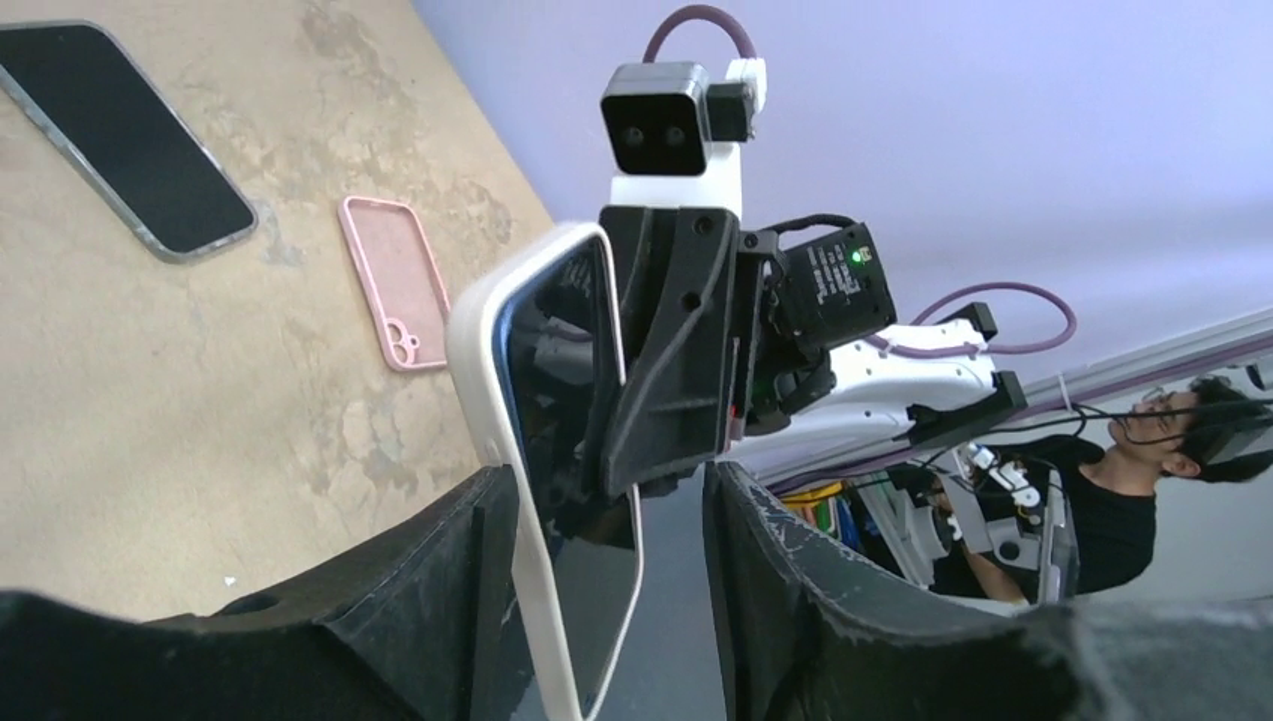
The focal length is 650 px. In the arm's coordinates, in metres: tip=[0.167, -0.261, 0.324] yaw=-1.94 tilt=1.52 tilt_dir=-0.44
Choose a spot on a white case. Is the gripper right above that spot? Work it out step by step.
White case: at (475, 311)
Going straight down, the gripper lands at: (97, 669)
Error right in the image ≈ -0.043 m, ignoring height (the point only appears right of the landing spot because of the viewpoint)
Error up in the image ≈ 0.022 m
Image right, in the arm's axes = (cos(yaw), sin(yaw)) = (cos(-1.94), sin(-1.94)) = (-0.361, -0.933)
Image up, in the arm's axes = (-sin(yaw), cos(yaw)) = (0.933, -0.361)
Move = error right × image right + error up × image up = -0.043 × (-0.361, -0.933) + 0.022 × (0.933, -0.361) = (0.036, 0.032) m
Target = tip + move = (0.167, -0.261) + (0.036, 0.032) = (0.203, -0.229) m
Distance to move = √(0.036² + 0.032²) = 0.048 m
Lined up (within 0.02 m)? 0.048 ≥ 0.02, so no
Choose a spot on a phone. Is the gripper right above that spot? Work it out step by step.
Phone: at (72, 81)
Going straight down, the gripper lands at: (97, 669)
Error right in the image ≈ -0.150 m
Error up in the image ≈ 0.294 m
Image right, in the arm's axes = (cos(yaw), sin(yaw)) = (cos(-1.94), sin(-1.94)) = (-0.361, -0.933)
Image up, in the arm's axes = (-sin(yaw), cos(yaw)) = (0.933, -0.361)
Move = error right × image right + error up × image up = -0.150 × (-0.361, -0.933) + 0.294 × (0.933, -0.361) = (0.328, 0.034) m
Target = tip + move = (0.167, -0.261) + (0.328, 0.034) = (0.495, -0.227) m
Distance to move = √(0.328² + 0.034²) = 0.330 m
Lined up (within 0.02 m)? 0.330 ≥ 0.02, so no
